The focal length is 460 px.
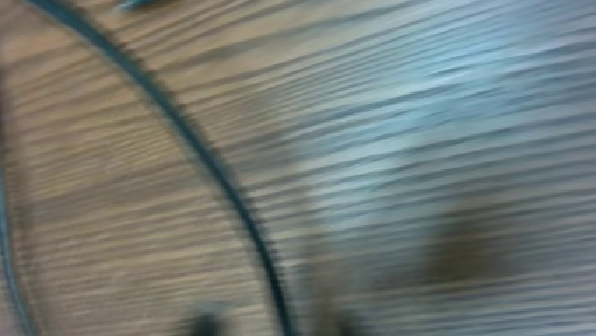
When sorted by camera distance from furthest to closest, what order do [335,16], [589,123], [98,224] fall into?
[98,224] → [335,16] → [589,123]

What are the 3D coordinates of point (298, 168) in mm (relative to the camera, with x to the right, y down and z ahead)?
(0, 0, 151)

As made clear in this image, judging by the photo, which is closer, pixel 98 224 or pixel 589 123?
pixel 589 123

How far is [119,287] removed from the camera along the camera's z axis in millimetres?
171

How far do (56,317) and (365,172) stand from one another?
137mm

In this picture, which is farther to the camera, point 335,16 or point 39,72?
point 39,72

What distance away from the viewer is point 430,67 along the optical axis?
0.139 metres

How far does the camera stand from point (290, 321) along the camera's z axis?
0.151 metres

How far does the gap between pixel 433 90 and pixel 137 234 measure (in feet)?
0.381

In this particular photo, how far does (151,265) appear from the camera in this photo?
16.7 cm

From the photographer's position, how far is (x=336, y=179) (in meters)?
0.147

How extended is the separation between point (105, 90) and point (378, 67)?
105mm

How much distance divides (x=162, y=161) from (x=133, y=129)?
1.8 cm

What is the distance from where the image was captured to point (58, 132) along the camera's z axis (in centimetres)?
18.1

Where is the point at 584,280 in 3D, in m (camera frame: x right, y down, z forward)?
(0.078, 0.031, 0.126)

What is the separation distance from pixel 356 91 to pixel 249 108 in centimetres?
3.7

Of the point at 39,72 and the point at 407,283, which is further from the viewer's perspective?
the point at 39,72

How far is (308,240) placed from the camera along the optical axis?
15.0 centimetres

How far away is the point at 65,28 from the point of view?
18.1cm

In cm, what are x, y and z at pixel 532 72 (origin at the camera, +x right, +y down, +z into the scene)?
(6.7, -2.7, 13.1)

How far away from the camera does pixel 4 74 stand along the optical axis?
190 mm

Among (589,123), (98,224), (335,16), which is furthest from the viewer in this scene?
(98,224)

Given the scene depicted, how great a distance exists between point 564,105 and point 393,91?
0.047m
